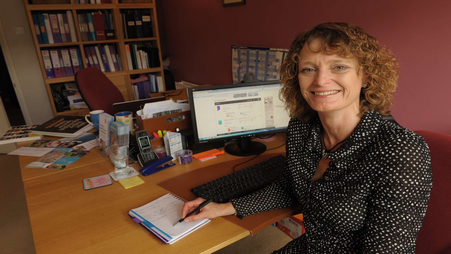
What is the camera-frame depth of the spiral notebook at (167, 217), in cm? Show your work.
Edges: (128, 213), (210, 220)
Physical size parallel to the image plane ~ 31.3 cm
Size in pixels = sqrt((210 - 128)**2 + (220 - 213)**2) = 82 px
Focal length ~ 290 px
Depth = focal length * physical size / size in pixels = 290 * 31.3 / 82 = 110.7 cm
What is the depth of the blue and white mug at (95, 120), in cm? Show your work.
Edges: (103, 110), (96, 130)
Physical size parallel to the image plane ~ 14.7 cm
Size in pixels = sqrt((103 - 96)**2 + (130 - 110)**2) = 21 px
Depth = focal length * physical size / size in pixels = 290 * 14.7 / 21 = 203.0 cm
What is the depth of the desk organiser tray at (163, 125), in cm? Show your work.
Edges: (136, 130), (191, 125)
Physical size parallel to the image plane ~ 32.4 cm
Size in pixels = sqrt((191 - 136)**2 + (130 - 125)**2) = 55 px
Depth = focal length * physical size / size in pixels = 290 * 32.4 / 55 = 170.8 cm
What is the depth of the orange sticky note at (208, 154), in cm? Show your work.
Edges: (193, 157), (222, 150)
Physical size parallel to the image plane ~ 17.3 cm
Size in pixels = sqrt((222 - 193)**2 + (157 - 150)**2) = 30 px
Depth = focal length * physical size / size in pixels = 290 * 17.3 / 30 = 167.2 cm
